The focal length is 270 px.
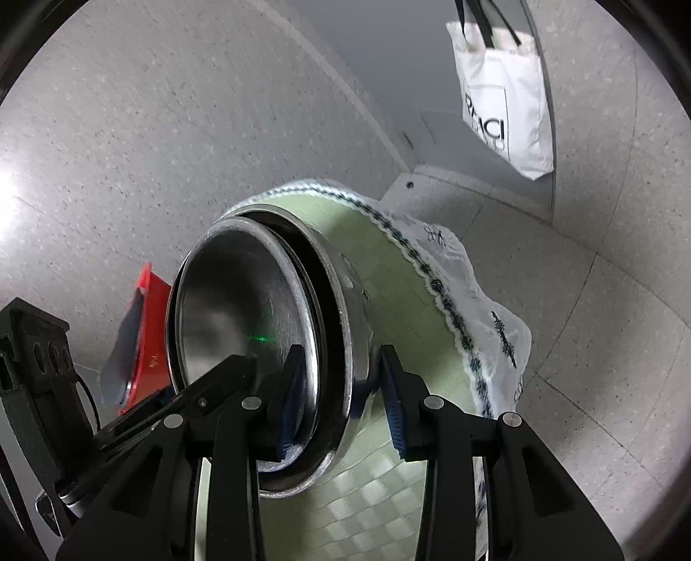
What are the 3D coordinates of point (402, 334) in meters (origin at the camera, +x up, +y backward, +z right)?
(-0.027, -0.146, 0.035)

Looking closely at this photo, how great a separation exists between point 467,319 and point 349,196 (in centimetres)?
13.8

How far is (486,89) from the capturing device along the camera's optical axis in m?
0.40

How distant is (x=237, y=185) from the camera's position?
3.096ft

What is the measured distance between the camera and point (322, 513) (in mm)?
132

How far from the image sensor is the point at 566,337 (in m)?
0.65

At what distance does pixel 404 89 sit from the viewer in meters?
0.82

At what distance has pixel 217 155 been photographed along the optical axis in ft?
2.72

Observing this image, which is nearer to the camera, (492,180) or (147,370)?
(147,370)

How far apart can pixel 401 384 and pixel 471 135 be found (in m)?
1.06

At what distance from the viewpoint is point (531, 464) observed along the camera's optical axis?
0.05m

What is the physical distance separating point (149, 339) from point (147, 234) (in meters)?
0.81

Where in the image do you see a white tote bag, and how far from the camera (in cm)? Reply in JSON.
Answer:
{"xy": [505, 99], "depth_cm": 39.0}

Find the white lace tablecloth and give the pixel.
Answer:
[487,310]

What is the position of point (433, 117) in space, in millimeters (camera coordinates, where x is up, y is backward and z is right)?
(675, -870, 370)

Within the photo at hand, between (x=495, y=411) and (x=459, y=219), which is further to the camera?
(x=459, y=219)

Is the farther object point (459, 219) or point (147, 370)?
point (459, 219)

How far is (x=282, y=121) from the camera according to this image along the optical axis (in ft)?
2.94

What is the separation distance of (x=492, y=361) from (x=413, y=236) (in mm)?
95
